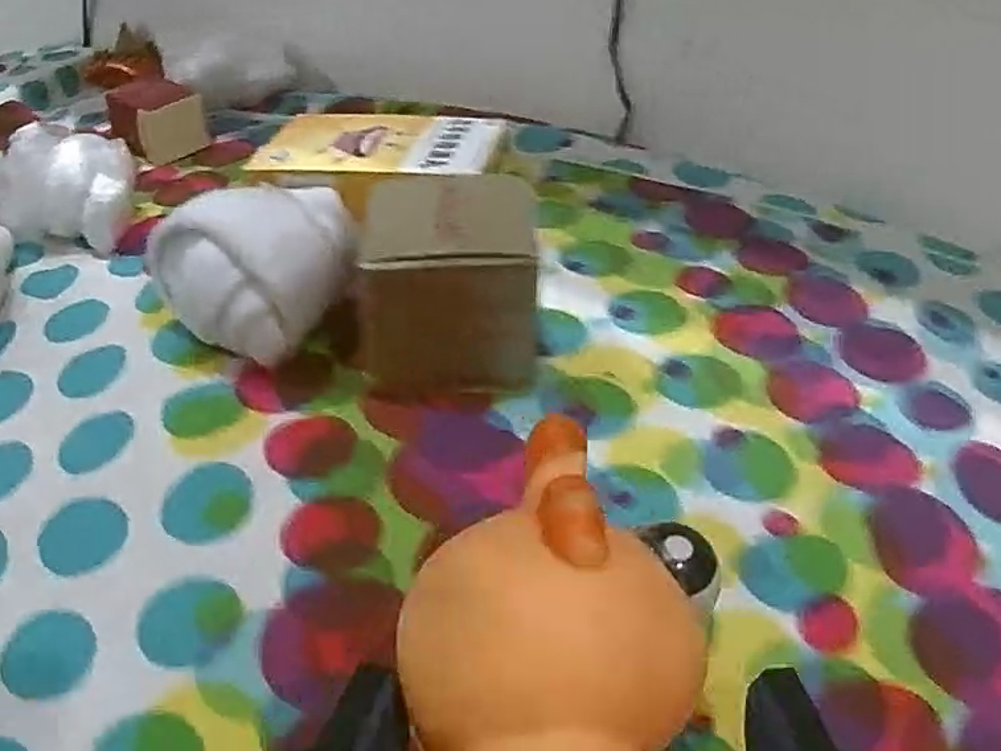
Q: Determine whether the brown box near [443, 246] is narrower than 8 cm. Write 1 for yes and 0 for no.
A: 1
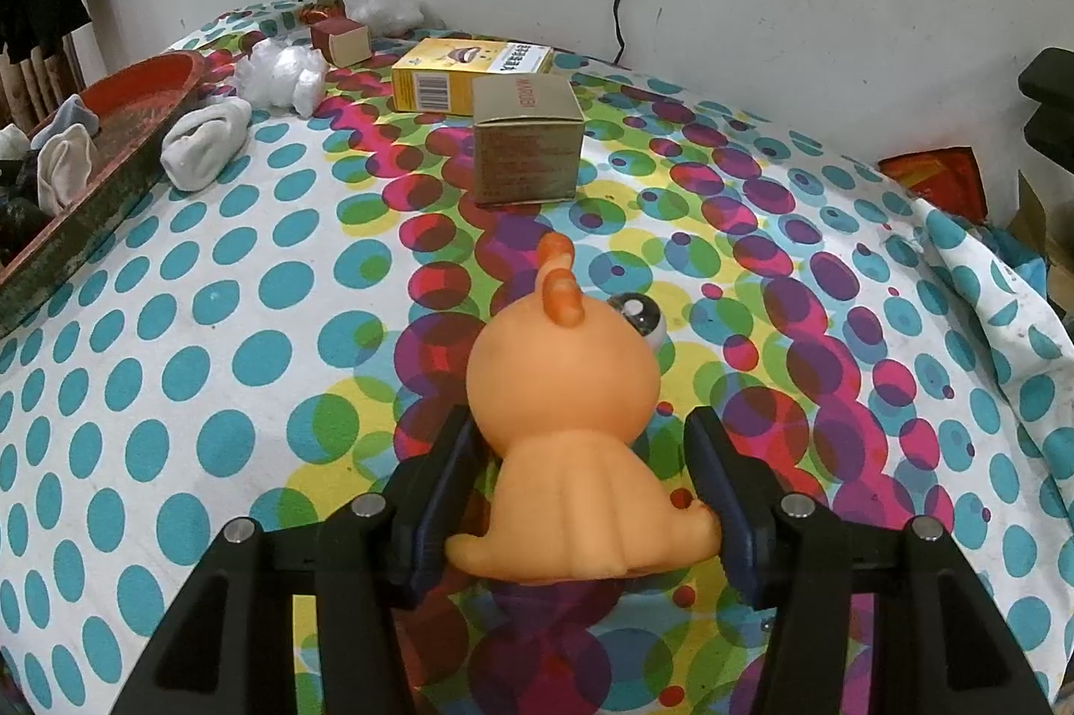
Q: Determine whether the brown carton near [527, 116] is narrower than 10 cm. Write 1 for yes and 0 for no.
A: 1
